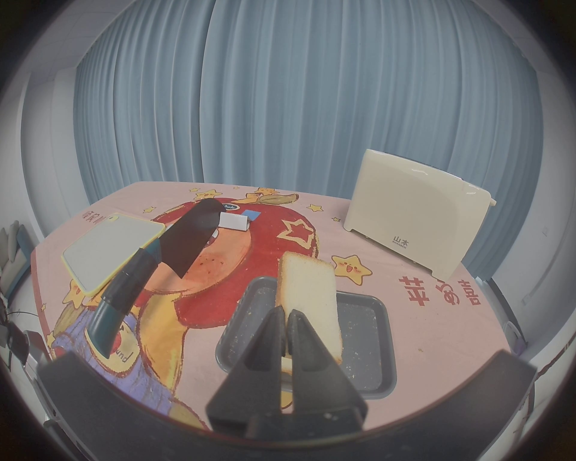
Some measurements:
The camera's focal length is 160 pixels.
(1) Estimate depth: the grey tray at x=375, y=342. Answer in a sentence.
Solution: Along the camera's viewing axis, the grey tray at x=375, y=342 is 12.3 cm out.
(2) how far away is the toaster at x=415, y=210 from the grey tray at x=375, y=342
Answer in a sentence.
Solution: A string stretched from the grey tray at x=375, y=342 to the toaster at x=415, y=210 would measure 19.2 cm.
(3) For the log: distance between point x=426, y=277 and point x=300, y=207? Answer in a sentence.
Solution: The actual distance between point x=426, y=277 and point x=300, y=207 is close to 30.1 cm.
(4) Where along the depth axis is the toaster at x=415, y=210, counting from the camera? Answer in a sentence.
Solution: The camera's distance to the toaster at x=415, y=210 comes out to 19.6 cm.
